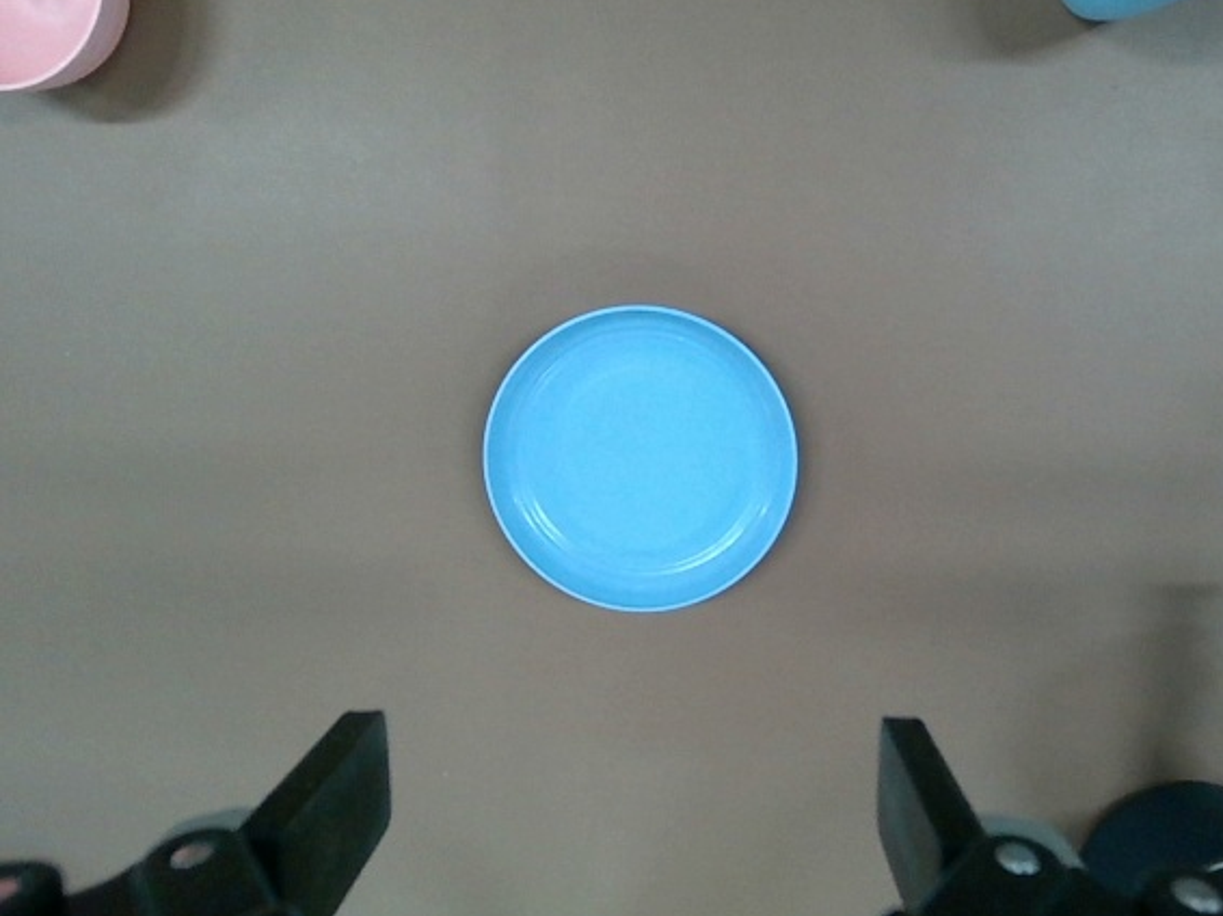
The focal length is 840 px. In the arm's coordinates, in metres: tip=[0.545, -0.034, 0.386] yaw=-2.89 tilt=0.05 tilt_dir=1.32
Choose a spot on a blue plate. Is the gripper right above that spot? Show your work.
Blue plate: at (640, 441)
Spot straight below the gripper: (688, 432)
Offset right in the picture ≈ -0.031 m
Offset up in the picture ≈ -0.007 m
Picture right, in the arm's axes = (cos(yaw), sin(yaw)) = (cos(-2.89), sin(-2.89)) = (-0.969, -0.249)
Picture up, in the arm's axes = (-sin(yaw), cos(yaw)) = (0.249, -0.969)
Move = offset right * picture right + offset up * picture up = -0.031 * (-0.969, -0.249) + (-0.007) * (0.249, -0.969) = (0.028, 0.015) m
Target = tip + move = (0.545, -0.034) + (0.028, 0.015) = (0.573, -0.019) m
Distance to move = sqrt(0.028^2 + 0.015^2) = 0.032 m
Lined up (within 0.02 m)? 0.032 >= 0.02, so no
